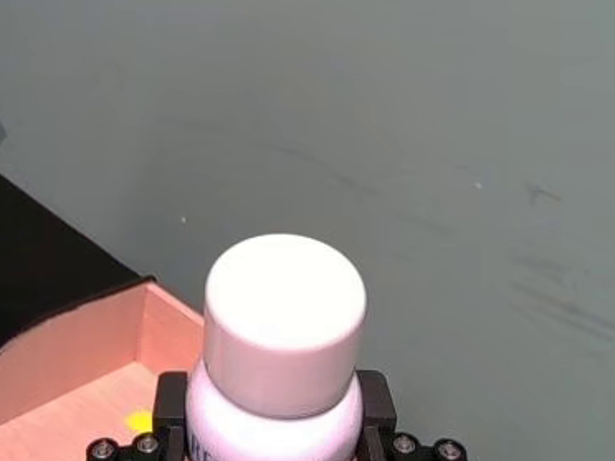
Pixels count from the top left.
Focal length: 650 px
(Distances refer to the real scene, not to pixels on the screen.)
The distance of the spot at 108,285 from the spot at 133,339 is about 24 centimeters.
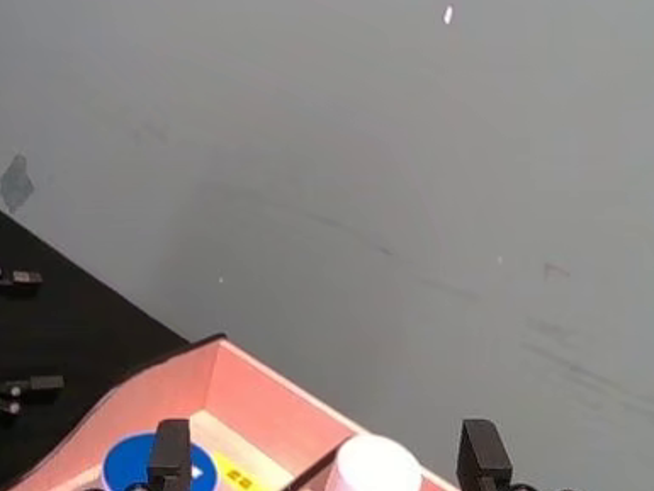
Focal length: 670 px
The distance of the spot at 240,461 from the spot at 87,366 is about 25 centimeters.
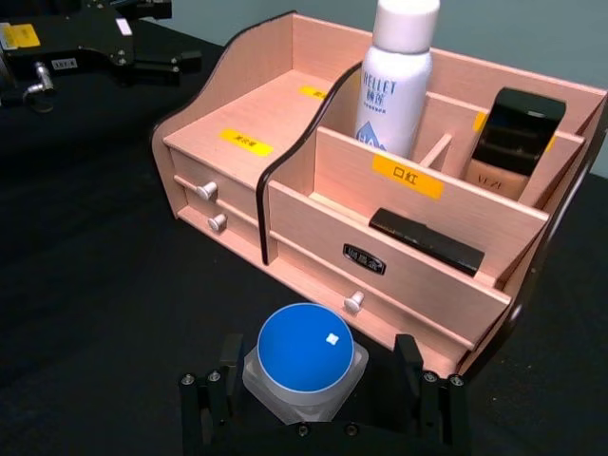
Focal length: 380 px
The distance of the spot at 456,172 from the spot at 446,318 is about 12 centimeters.
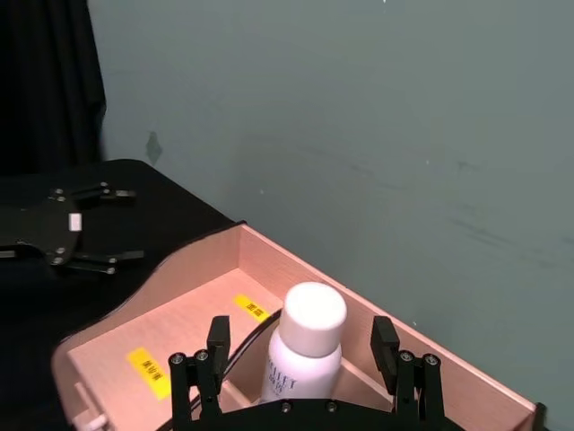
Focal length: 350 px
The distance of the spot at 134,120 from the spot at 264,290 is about 62 centimeters.
